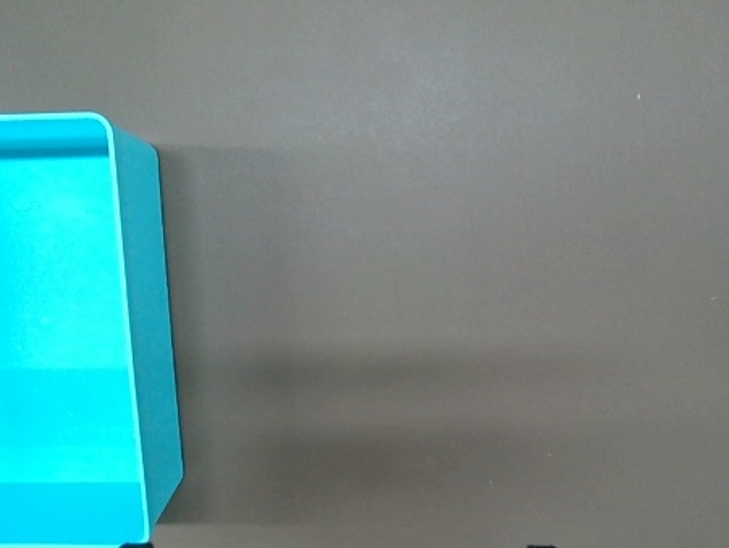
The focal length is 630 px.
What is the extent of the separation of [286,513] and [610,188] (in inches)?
15.82

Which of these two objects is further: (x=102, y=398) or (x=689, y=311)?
(x=102, y=398)

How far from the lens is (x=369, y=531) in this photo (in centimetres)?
55.9

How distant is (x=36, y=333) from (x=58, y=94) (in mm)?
207

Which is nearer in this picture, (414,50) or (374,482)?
(414,50)

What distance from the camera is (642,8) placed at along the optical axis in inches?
19.74

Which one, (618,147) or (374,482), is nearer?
(618,147)

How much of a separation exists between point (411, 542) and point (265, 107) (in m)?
0.403

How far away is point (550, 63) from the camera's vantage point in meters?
0.510

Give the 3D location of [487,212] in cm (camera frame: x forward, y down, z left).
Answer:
(52.5, -5.0, -10.3)

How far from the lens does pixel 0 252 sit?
555 millimetres

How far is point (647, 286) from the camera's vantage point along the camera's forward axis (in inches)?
20.55

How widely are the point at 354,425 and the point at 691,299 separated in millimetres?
309

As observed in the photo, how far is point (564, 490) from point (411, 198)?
0.294 meters

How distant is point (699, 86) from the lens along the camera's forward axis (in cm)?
50.4

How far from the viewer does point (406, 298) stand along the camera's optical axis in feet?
1.759

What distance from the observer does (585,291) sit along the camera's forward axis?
0.526 metres

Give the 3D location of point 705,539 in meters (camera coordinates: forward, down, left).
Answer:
(0.540, 0.241, -0.310)

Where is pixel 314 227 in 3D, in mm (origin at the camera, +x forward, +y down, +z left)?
(535, -39, 42)

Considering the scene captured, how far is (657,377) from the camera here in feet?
1.734

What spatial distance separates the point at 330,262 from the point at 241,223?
3.23 inches
